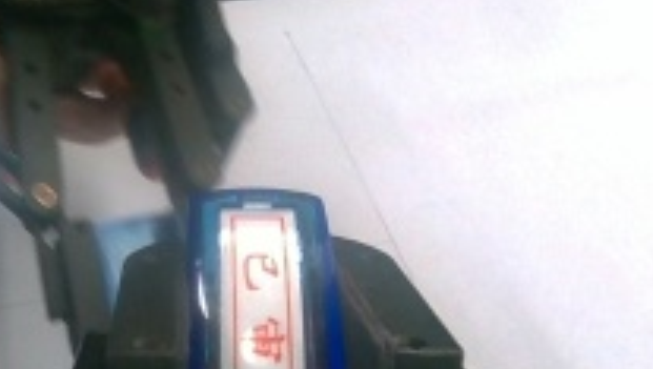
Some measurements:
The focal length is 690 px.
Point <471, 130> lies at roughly 42 centimetres from the camera.
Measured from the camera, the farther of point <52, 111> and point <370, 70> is point <370, 70>.
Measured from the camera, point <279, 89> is 43 centimetres away.
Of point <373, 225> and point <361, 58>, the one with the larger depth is point <361, 58>.
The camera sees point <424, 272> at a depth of 34 centimetres.
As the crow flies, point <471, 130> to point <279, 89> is 11 centimetres.
